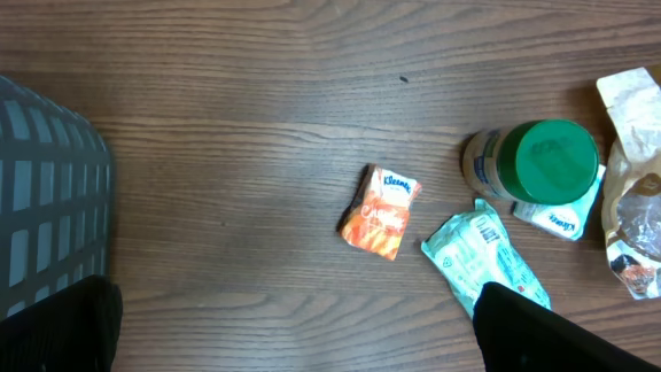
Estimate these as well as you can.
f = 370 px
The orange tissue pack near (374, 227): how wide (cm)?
5 cm

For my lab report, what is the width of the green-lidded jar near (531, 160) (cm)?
6 cm

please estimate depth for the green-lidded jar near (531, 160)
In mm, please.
277 mm

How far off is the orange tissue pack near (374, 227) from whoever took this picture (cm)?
33 cm

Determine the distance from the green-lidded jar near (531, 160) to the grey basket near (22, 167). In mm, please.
331 mm

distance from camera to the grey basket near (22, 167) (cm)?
19 cm

